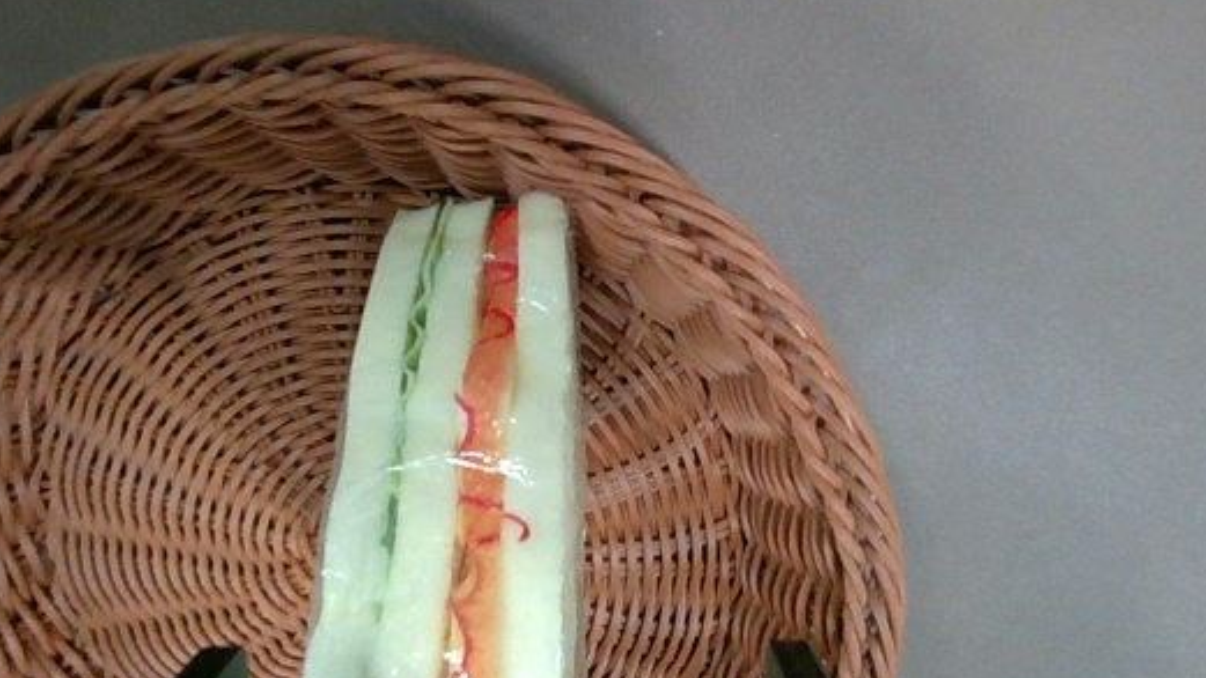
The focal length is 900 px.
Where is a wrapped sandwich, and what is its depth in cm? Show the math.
Location: (452, 533)
Opposite edges: (326, 515), (580, 540)
Size in pixels = √((580 - 326)² + (540 - 515)²) = 255 px
True size ≈ 5.3 cm
Depth = focal length · true size / size in pixels = 900 · 5.3 / 255 = 18.7 cm
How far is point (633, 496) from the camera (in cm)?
26.3
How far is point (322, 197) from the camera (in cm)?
25.2
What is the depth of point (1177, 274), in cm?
26.2
